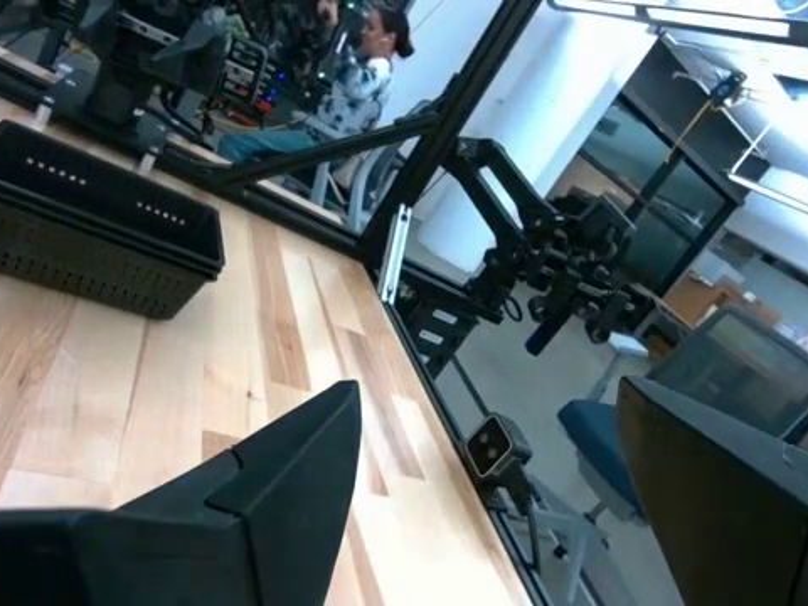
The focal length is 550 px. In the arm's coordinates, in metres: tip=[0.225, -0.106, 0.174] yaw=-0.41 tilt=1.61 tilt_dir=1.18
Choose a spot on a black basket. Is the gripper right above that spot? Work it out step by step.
Black basket: at (71, 224)
Going straight down, the gripper lands: below the picture
Offset right in the picture ≈ -0.199 m
Offset up in the picture ≈ 0.240 m
Picture right, in the arm's axes = (cos(yaw), sin(yaw)) = (cos(-0.41), sin(-0.41)) = (0.917, -0.399)
Picture up, in the arm's axes = (-sin(yaw), cos(yaw)) = (0.399, 0.917)
Move = offset right × picture right + offset up × picture up = -0.199 × (0.917, -0.399) + 0.240 × (0.399, 0.917) = (-0.087, 0.299) m
New position = tip + move = (0.225, -0.106) + (-0.087, 0.299) = (0.138, 0.193) m
Length of the move = √((-0.087)² + 0.299²) = 0.311 m
Lined up (within 0.02 m)? 0.311 ≥ 0.02, so no
